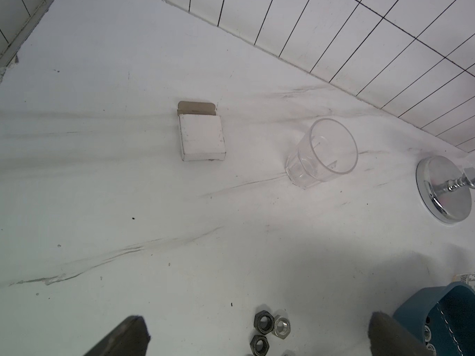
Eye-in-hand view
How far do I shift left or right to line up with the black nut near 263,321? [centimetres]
right 2.1 cm
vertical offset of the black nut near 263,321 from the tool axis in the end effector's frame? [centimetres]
down 20.1 cm
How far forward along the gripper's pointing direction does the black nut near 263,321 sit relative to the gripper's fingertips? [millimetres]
145 mm
